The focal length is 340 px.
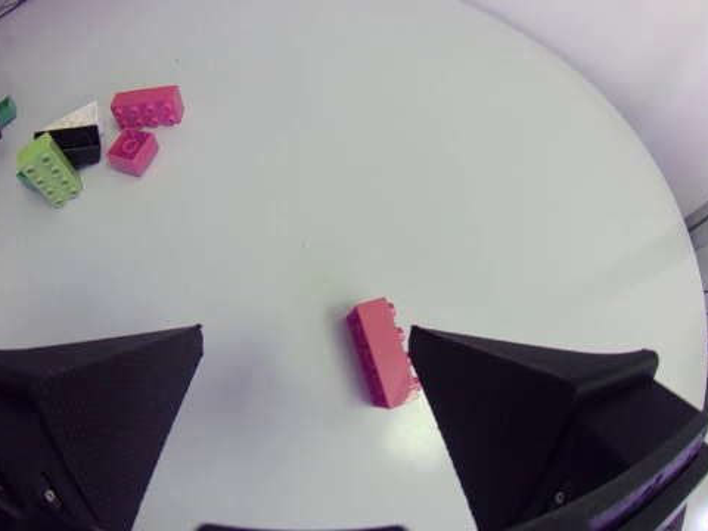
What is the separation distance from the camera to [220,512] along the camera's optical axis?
15.6cm

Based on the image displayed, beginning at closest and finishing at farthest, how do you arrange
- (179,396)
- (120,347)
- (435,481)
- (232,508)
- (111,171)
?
(120,347)
(179,396)
(232,508)
(435,481)
(111,171)

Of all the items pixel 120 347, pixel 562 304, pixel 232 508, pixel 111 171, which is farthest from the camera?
pixel 562 304

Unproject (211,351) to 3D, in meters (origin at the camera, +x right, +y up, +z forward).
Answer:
(-0.088, -0.055, 0.193)

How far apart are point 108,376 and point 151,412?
0.077 ft

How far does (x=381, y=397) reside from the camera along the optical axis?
0.185 meters

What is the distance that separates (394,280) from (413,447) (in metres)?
0.116

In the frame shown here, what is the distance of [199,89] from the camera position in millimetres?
267

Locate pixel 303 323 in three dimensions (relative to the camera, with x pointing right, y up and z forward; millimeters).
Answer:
(-32, -37, 211)

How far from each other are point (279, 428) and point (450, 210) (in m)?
0.206

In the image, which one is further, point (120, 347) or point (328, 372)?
point (328, 372)

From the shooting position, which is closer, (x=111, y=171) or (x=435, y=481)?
(x=435, y=481)

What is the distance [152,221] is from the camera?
214mm

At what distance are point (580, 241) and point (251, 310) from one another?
1.041 feet

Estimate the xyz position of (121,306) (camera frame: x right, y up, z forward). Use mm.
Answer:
(-156, -30, 188)

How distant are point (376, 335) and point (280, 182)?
136 millimetres

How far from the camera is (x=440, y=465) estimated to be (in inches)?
7.65

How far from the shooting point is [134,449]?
0.199ft

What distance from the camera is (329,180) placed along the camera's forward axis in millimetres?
253

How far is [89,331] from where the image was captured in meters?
0.176

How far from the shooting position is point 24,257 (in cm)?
17.7

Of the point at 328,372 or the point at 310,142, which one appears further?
the point at 310,142

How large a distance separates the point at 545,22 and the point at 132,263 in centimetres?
74.9
